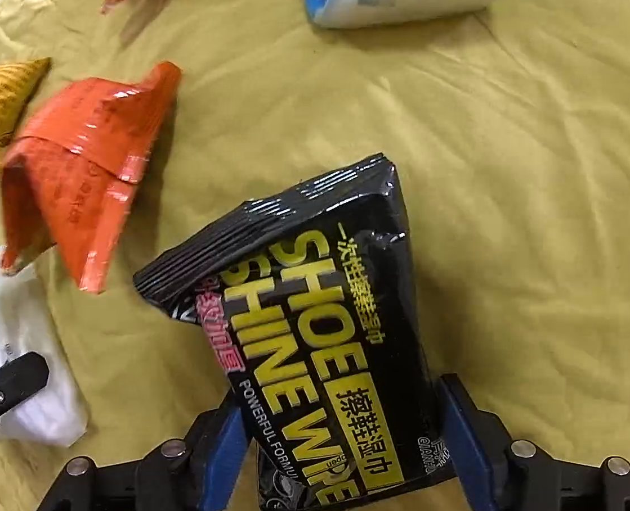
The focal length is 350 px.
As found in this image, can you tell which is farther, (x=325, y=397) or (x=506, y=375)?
(x=506, y=375)

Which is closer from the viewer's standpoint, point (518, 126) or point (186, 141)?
point (518, 126)

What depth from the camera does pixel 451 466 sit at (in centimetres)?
9.6

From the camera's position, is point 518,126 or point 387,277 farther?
point 518,126

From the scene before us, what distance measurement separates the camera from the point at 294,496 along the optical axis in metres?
0.098

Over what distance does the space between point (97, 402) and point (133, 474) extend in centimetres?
13.4

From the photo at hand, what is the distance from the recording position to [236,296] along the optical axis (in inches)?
3.54

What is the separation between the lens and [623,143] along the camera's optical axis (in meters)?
0.099

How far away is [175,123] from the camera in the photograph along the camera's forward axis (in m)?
0.143

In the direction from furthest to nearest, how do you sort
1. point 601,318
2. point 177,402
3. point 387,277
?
1. point 177,402
2. point 601,318
3. point 387,277

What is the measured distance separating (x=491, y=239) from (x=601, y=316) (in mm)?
63

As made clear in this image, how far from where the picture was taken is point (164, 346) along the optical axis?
15.1 centimetres

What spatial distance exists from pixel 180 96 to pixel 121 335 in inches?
4.76

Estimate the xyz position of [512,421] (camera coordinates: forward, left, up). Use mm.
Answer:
(118, -83, -69)

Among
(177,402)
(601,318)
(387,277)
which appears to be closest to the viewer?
(387,277)

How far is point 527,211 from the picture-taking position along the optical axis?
4.45 inches

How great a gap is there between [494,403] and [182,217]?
0.154 meters

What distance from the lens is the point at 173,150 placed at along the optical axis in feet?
0.473

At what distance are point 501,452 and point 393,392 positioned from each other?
36 mm

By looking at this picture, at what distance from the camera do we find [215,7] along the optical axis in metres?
0.136

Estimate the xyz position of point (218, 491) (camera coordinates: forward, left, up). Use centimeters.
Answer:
(6.6, 2.4, -5.5)

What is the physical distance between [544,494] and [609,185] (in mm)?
123

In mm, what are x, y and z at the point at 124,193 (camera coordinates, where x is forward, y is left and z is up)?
(119, 73, 25)
